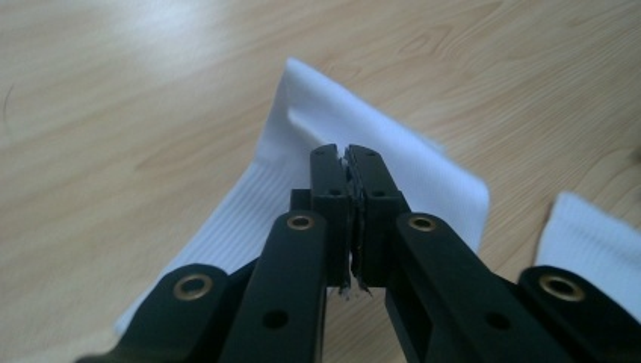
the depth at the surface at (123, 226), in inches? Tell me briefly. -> Looking through the camera, the surface at (123, 226) is about 6.3 in away.
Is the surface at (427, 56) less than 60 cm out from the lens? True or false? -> true
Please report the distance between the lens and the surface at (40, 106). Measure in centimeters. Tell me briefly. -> The depth of the surface at (40, 106) is 18.4 cm.
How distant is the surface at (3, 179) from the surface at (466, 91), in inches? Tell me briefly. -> Going straight from the surface at (466, 91) to the surface at (3, 179) covers 11.1 in.
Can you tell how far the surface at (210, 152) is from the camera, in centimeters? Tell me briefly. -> The distance between the lens and the surface at (210, 152) is 18.6 cm.
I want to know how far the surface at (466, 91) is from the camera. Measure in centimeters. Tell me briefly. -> The distance between the lens and the surface at (466, 91) is 23.6 cm.
